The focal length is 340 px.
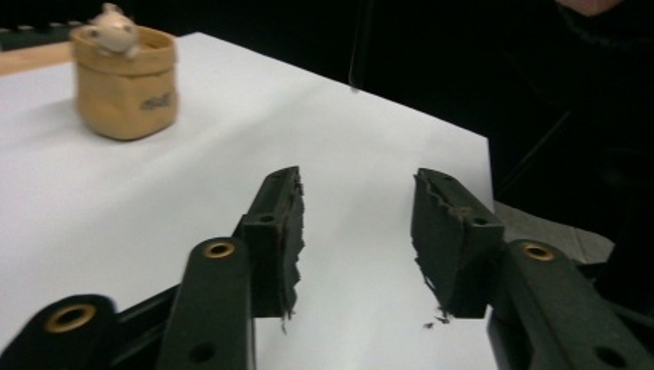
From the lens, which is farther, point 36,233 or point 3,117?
point 3,117

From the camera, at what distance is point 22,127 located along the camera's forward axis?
27.8 cm

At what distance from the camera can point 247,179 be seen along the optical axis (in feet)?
0.956

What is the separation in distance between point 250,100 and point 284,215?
35.9 centimetres

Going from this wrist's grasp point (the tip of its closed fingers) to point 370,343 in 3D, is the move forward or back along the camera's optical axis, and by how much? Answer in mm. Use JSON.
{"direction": "forward", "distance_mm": 86}

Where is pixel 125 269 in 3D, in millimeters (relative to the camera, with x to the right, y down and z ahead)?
(-121, 50, 200)

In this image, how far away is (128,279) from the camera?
19.5 cm

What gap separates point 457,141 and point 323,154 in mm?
215

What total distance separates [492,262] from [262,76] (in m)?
0.456

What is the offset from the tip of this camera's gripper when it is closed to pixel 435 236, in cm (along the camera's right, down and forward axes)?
(2.0, 0.6, -2.3)

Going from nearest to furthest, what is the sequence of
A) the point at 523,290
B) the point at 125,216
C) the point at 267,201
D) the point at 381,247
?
1. the point at 523,290
2. the point at 267,201
3. the point at 125,216
4. the point at 381,247

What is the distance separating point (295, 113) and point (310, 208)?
17.0cm

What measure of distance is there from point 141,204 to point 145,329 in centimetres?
20.7

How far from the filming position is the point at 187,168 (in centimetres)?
28.5

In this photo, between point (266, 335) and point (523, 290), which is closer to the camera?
point (523, 290)

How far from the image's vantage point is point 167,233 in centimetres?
22.7

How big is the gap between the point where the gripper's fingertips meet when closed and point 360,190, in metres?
0.205

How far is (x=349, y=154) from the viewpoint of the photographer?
36.3 centimetres

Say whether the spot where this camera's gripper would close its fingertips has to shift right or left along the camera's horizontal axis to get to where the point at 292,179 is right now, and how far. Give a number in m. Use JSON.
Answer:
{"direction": "left", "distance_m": 0.020}

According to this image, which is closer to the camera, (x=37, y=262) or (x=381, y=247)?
(x=37, y=262)

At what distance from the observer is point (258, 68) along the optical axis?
1.623ft

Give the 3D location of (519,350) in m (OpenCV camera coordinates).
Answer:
(0.039, 0.033, 0.067)

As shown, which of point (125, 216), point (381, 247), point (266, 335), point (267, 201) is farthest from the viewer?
point (381, 247)

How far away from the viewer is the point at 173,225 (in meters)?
0.234

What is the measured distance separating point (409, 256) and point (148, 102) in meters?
0.255

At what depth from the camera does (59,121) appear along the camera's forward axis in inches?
11.62

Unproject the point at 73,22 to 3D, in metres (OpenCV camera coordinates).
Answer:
(-1.479, -0.951, 1.935)
